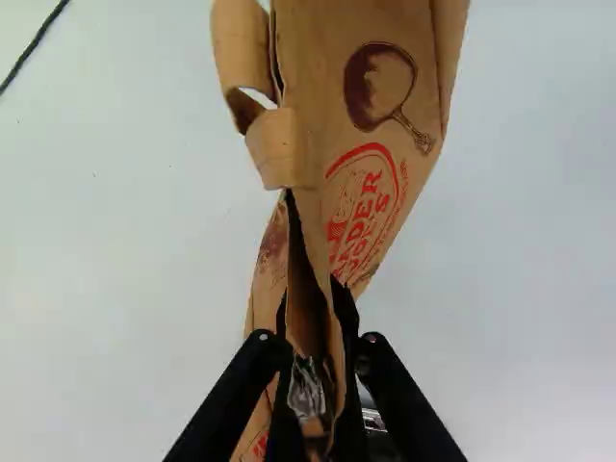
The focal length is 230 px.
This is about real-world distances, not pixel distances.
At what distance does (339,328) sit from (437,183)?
539 mm

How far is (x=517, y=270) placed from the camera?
60.4cm

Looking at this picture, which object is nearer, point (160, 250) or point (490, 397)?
point (160, 250)

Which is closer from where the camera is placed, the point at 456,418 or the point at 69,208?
the point at 69,208

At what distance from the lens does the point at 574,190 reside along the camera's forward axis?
56.0cm

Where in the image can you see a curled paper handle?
(277, 149)

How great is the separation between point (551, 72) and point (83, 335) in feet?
4.519

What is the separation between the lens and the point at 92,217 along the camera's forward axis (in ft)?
1.839

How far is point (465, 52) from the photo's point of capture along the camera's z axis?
49.6cm

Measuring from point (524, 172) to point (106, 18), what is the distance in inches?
39.99

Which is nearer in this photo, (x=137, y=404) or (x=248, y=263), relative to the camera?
(x=248, y=263)

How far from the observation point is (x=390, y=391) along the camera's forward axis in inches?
3.97

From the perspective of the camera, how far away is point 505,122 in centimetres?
52.4

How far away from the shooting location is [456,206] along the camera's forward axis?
0.565m

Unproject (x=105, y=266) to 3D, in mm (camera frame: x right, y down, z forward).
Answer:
(-552, 64, 589)

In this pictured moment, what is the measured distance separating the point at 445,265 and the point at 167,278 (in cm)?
72.8

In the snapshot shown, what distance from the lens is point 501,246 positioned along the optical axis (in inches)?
23.20

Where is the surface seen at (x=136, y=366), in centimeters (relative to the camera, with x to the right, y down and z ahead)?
(-52.5, 36.2, 65.4)
